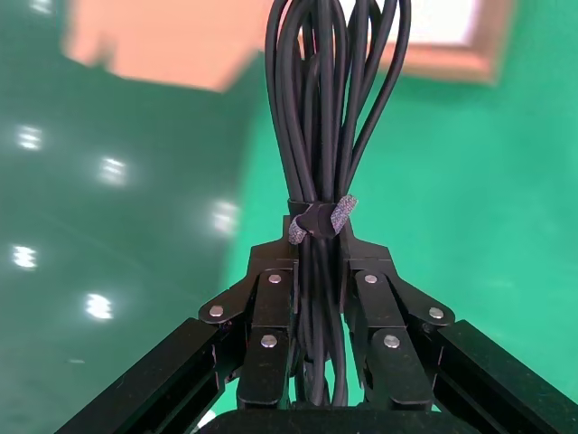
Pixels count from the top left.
Is the surface at (542,178) nearer the camera than the surface at (371,304) is?
A: No B: Yes

A: No

Find the depth of the surface at (32,109).
A: 1221 millimetres B: 2545 millimetres C: 585 millimetres

C: 585 millimetres

Tell me the distance from the viewpoint to the surface at (440,315).
A: 206 millimetres B: 773 millimetres C: 106 millimetres D: 399 millimetres

C: 106 millimetres

How far is the surface at (440,315) to the surface at (542,178)?
A: 241 millimetres B: 130 millimetres

A: 241 millimetres

Please estimate how far the surface at (32,109) lies from the surface at (508,76).
A: 224 millimetres B: 1038 millimetres C: 373 millimetres D: 622 millimetres

D: 622 millimetres

Camera-to-surface at (508,76) range?
A: 291 millimetres B: 148 millimetres

A: 291 millimetres

